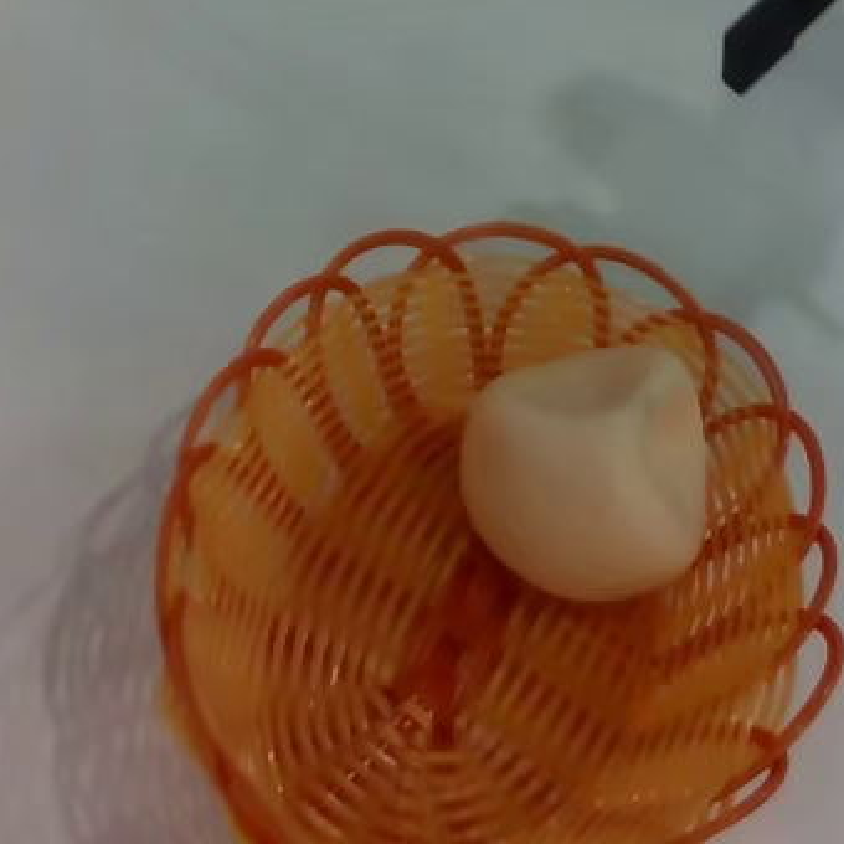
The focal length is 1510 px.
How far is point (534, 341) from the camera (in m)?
0.360
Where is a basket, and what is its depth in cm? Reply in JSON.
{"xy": [291, 646], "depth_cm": 29.8}
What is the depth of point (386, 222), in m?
0.431
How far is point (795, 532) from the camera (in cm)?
32.6
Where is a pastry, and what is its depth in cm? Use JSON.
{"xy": [582, 472], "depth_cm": 30.4}
